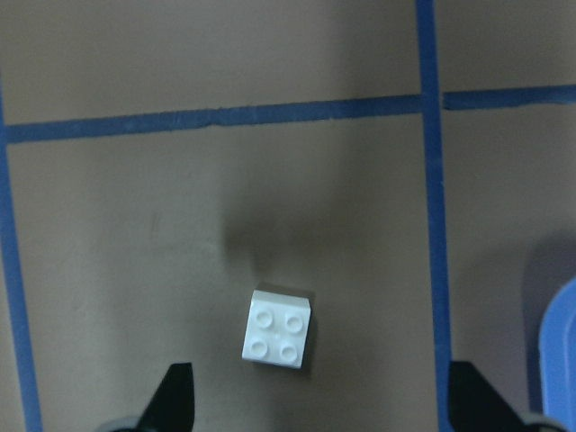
<question>Tell me the along-axis distance from the gripper's tips to the white block. Round it.</question>
<answer>2 inches</answer>
<question>Should the end effector go left or right so it's aligned with the white block?</question>
<answer>left</answer>
